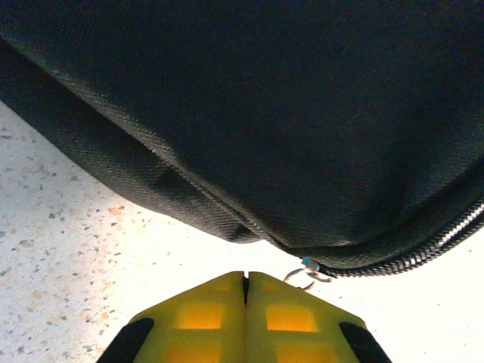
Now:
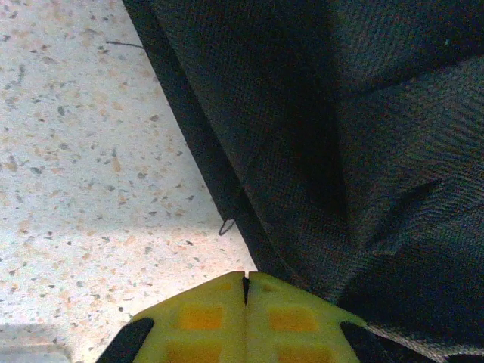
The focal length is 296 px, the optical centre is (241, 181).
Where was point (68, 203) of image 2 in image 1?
out of view
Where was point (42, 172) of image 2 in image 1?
out of view
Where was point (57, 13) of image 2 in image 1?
out of view
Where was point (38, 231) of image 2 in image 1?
out of view
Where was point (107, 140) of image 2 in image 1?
out of view
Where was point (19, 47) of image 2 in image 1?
out of view
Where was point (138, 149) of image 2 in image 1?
out of view
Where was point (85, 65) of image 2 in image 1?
out of view
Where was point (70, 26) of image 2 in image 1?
out of view
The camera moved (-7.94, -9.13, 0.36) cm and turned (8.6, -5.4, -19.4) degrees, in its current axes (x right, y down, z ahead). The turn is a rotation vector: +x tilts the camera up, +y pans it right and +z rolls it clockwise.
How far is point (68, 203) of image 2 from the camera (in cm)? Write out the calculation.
Same point in image 1: out of view, so can't triangulate
Depth by eye: about 11.9 cm
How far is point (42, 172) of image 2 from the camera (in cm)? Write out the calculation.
Same point in image 1: out of view, so can't triangulate
Depth by eye: about 11.7 cm
